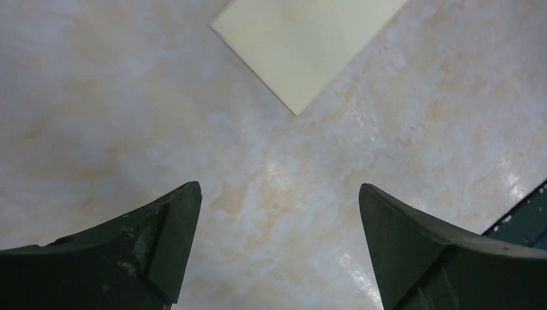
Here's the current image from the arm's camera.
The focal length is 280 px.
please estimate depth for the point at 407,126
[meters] 0.296
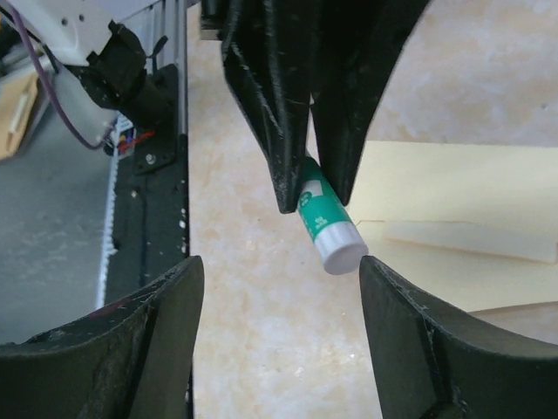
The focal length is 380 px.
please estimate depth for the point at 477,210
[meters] 0.331
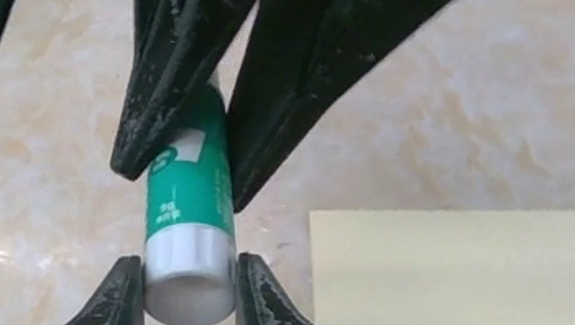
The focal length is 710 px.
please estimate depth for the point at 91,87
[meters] 0.404
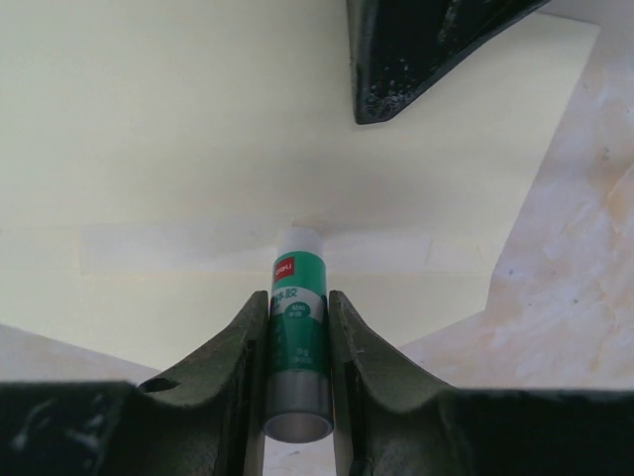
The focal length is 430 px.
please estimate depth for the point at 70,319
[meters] 0.171
